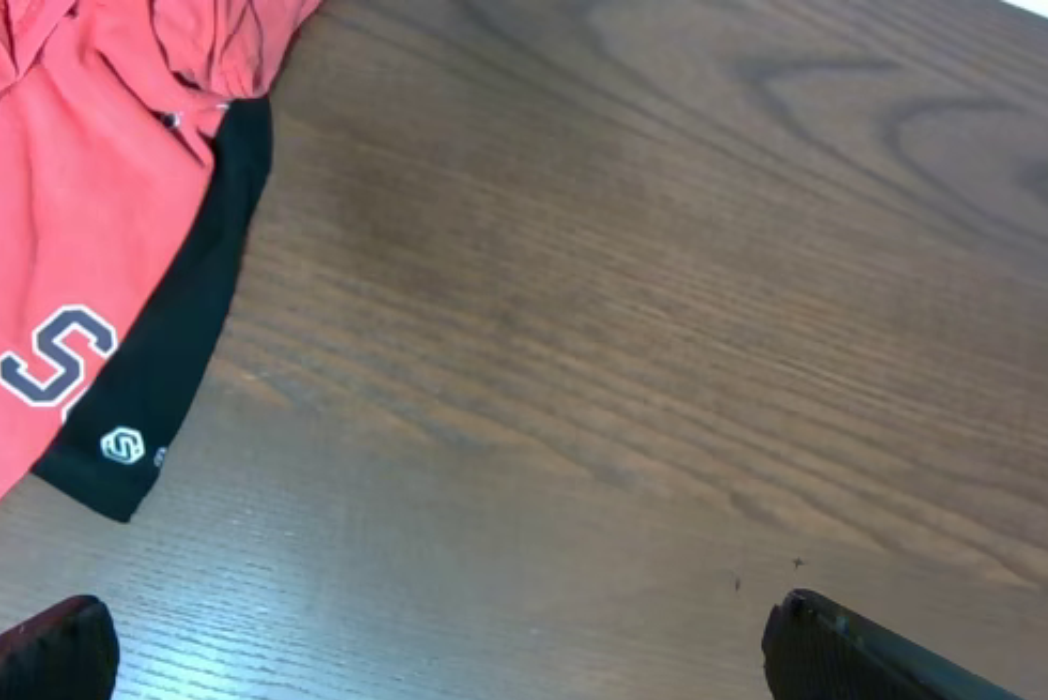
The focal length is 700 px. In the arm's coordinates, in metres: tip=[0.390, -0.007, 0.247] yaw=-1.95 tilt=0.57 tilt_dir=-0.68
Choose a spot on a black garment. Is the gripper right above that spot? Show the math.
Black garment: at (103, 457)
Where the gripper would land: (346, 496)
Error right in the picture: about -0.113 m
Error up in the picture: about 0.019 m
Picture right, in the arm's axes = (cos(yaw), sin(yaw)) = (cos(-1.95), sin(-1.95)) = (-0.370, -0.929)
Picture up, in the arm's axes = (-sin(yaw), cos(yaw)) = (0.929, -0.370)
Move = error right * picture right + error up * picture up = -0.113 * (-0.370, -0.929) + 0.019 * (0.929, -0.370) = (0.059, 0.098) m
New position = tip + move = (0.390, -0.007) + (0.059, 0.098) = (0.449, 0.091) m
Length of the move = sqrt(0.059^2 + 0.098^2) = 0.114 m
Lined up (within 0.02 m)? 0.114 >= 0.02, so no
